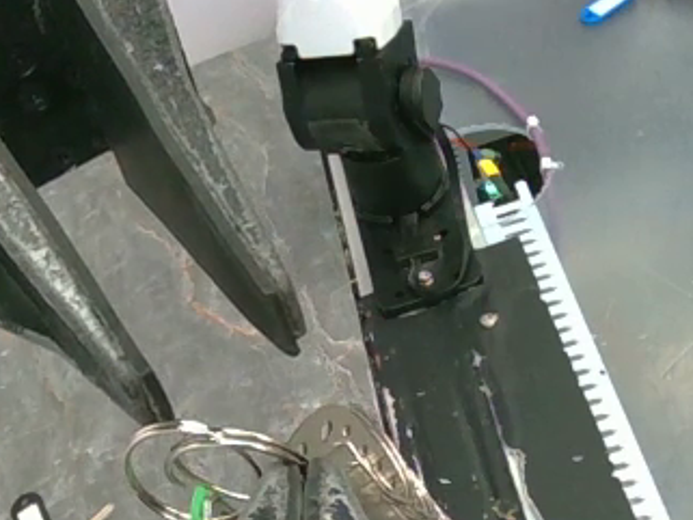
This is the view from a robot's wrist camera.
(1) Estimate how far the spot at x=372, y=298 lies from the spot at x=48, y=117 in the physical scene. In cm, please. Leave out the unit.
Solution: 43.3
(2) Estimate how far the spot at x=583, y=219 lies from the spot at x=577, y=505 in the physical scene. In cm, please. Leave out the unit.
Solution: 20.5
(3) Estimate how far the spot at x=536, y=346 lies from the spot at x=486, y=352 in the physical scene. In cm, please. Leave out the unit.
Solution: 3.0
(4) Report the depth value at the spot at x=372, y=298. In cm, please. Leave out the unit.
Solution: 61.5
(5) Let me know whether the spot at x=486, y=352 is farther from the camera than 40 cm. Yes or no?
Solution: Yes.
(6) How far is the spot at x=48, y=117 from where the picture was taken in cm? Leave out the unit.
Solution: 19.3
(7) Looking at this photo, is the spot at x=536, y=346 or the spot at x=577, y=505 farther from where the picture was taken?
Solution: spot at x=536, y=346
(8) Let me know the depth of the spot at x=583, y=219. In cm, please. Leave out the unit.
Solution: 61.4
